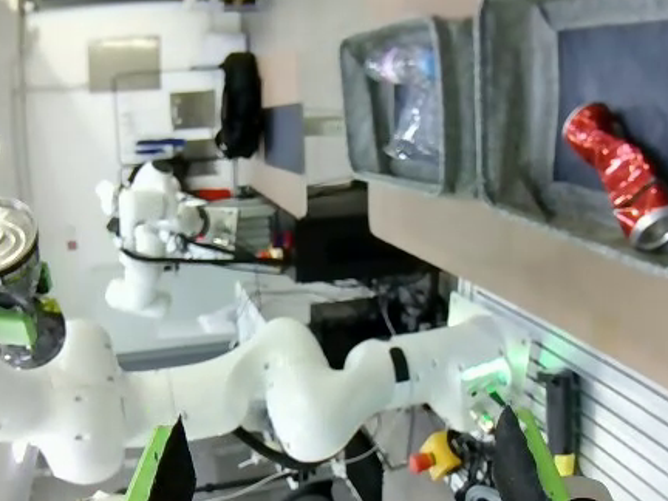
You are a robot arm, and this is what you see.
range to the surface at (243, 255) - 221 centimetres
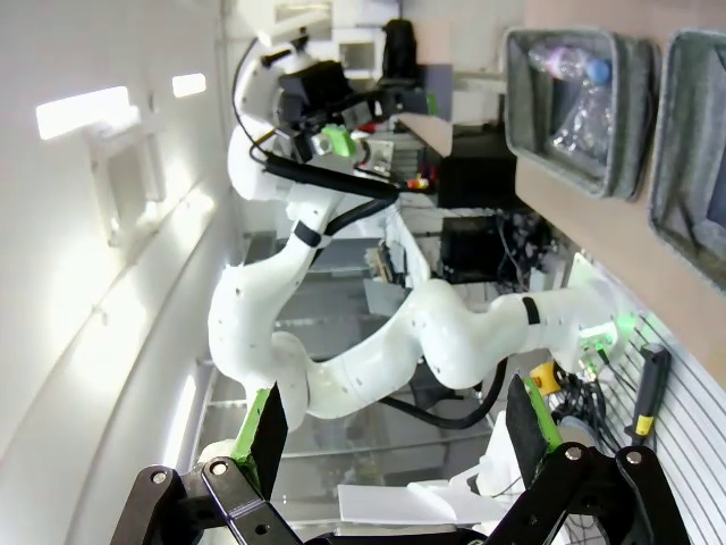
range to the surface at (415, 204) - 252 centimetres
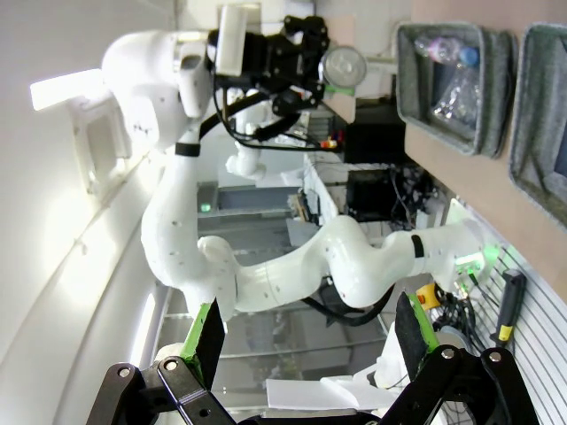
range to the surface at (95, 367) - 194 centimetres
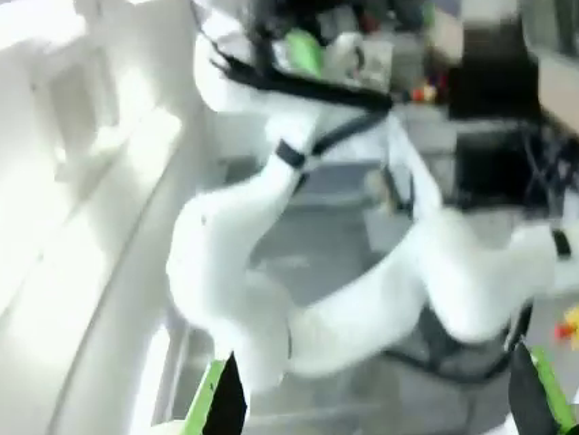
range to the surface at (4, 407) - 171 centimetres
